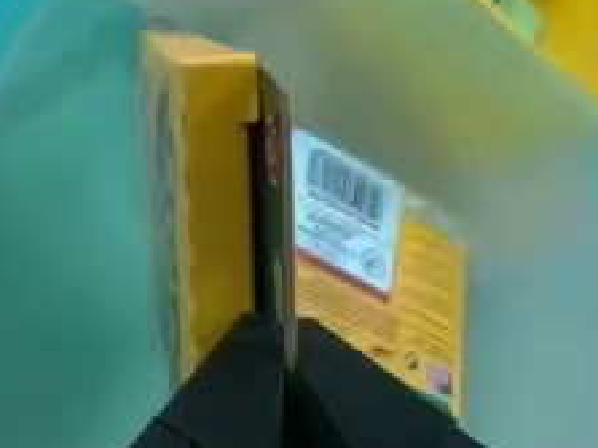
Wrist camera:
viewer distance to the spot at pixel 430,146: 0.277m
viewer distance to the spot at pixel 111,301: 0.214m
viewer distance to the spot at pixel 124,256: 0.221m
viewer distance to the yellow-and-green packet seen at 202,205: 0.100m
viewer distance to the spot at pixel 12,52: 0.224m
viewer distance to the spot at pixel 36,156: 0.216m
